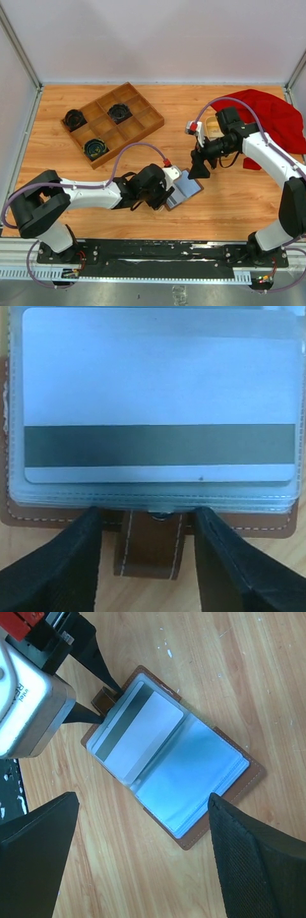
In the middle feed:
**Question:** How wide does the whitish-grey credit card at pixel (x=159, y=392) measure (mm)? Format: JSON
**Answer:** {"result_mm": 53}

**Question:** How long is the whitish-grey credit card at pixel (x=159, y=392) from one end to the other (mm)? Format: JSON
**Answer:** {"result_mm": 88}

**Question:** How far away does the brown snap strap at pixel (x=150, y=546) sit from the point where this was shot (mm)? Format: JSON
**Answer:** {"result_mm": 146}

